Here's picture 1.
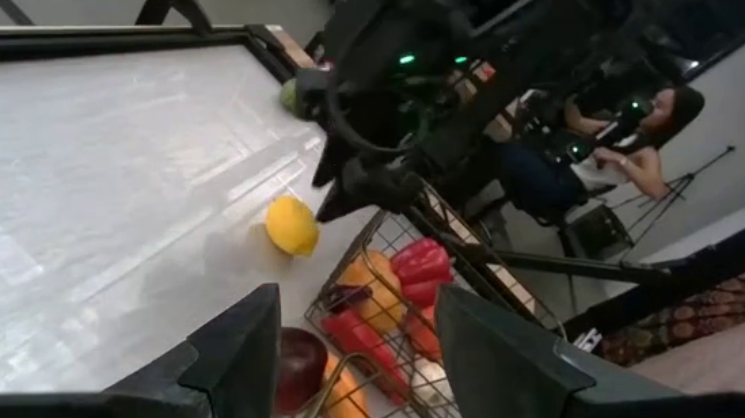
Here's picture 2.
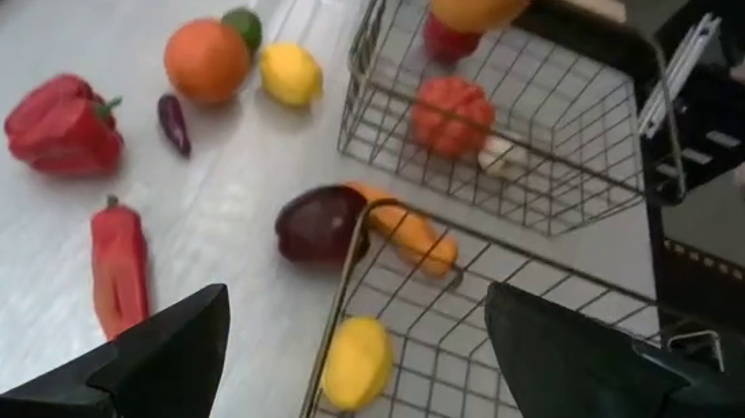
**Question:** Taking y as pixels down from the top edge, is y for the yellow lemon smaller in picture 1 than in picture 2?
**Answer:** no

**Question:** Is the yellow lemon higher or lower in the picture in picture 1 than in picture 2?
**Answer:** lower

